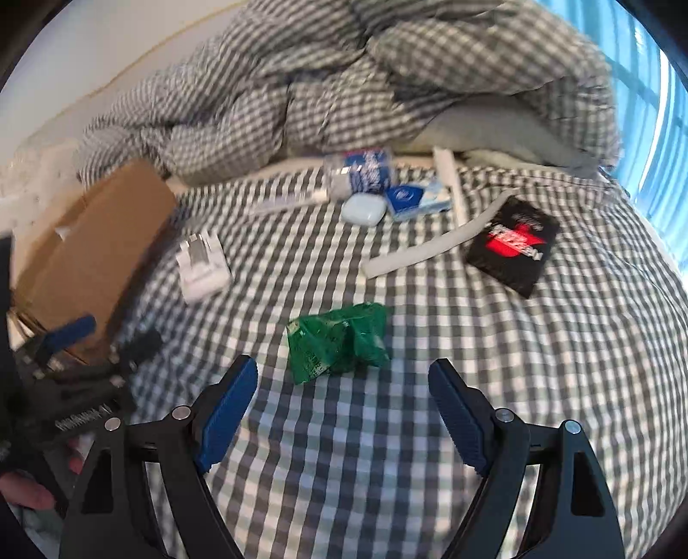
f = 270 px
Straight-line distance, the surface at <348, 374> to the surface at <300, 317>? A rough figure will do. Answer: About 0.07 meters
Camera distance of the surface at <175, 182>? A rough figure will do. Answer: About 0.53 meters
Does the surface at <492, 114> or the surface at <246, 175> sit farther from the camera? Answer: The surface at <246, 175>
The surface at <300, 317> vs the surface at <348, 374>, which is nearer the lens? Answer: The surface at <348, 374>
Which one is more distant from the lens: the surface at <468, 451> or the surface at <428, 505>? Answer: The surface at <428, 505>
How far are the surface at <492, 114> and the surface at <175, 182> from each other? A rough figure will do. Answer: About 0.69 meters
